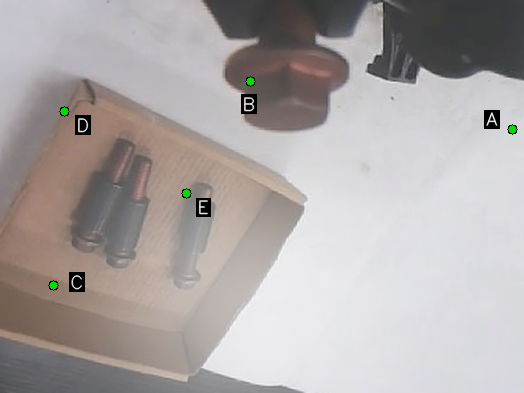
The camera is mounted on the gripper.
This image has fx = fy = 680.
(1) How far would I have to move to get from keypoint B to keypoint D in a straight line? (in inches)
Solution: 12.4 inches
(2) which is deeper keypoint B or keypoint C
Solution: Keypoint C
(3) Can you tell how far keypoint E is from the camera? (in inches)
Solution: 17.6 inches
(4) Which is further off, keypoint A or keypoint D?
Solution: Keypoint A
